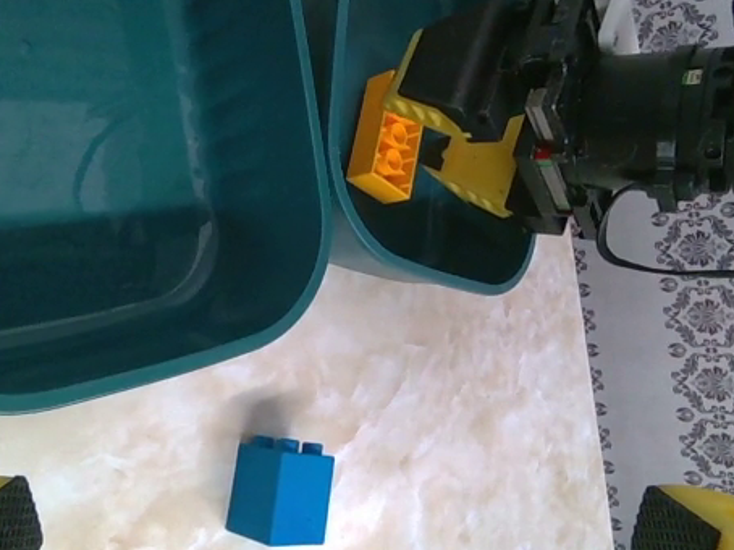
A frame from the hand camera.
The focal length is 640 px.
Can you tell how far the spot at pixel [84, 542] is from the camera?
23.3 centimeters.
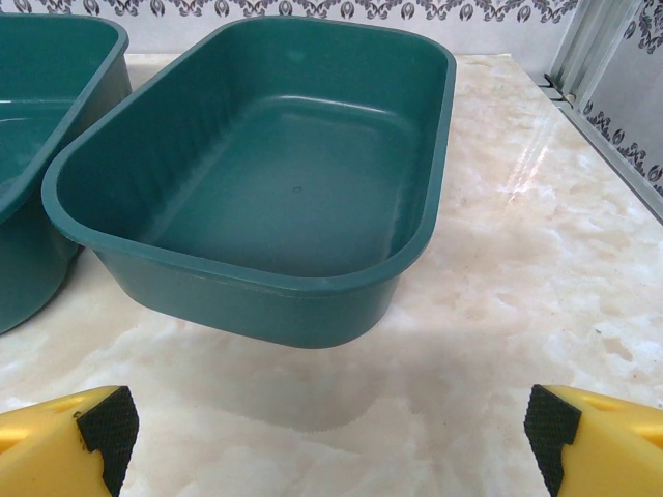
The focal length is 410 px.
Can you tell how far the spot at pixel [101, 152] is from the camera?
19.2 centimeters.
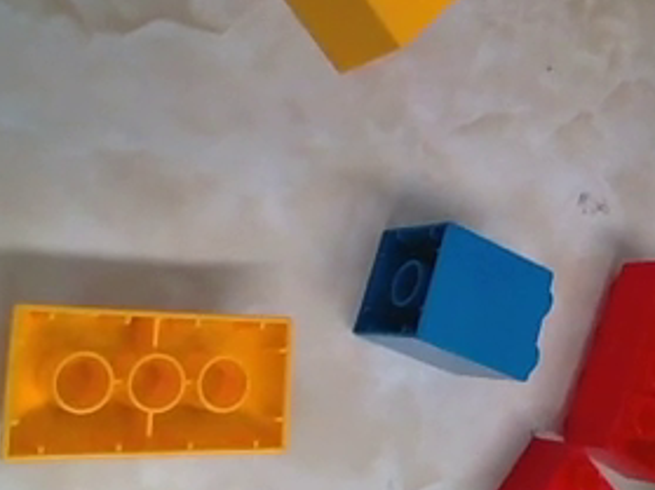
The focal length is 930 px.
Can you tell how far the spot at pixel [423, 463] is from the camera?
26.5 centimeters.
